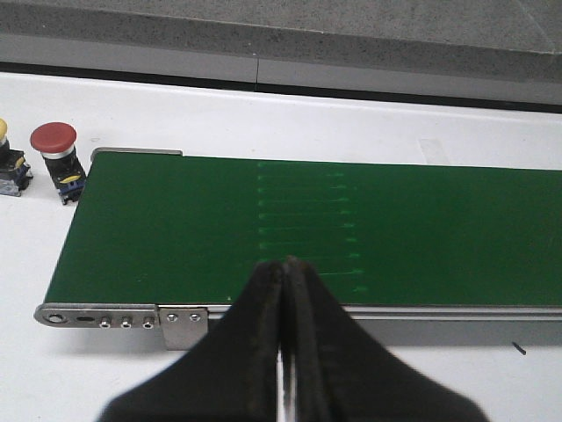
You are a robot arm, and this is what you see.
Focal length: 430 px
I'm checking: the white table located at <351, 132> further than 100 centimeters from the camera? No
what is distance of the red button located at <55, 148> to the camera 38.3 centimeters
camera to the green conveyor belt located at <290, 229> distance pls 35.5 centimeters
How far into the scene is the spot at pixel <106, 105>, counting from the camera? 53.7 centimeters
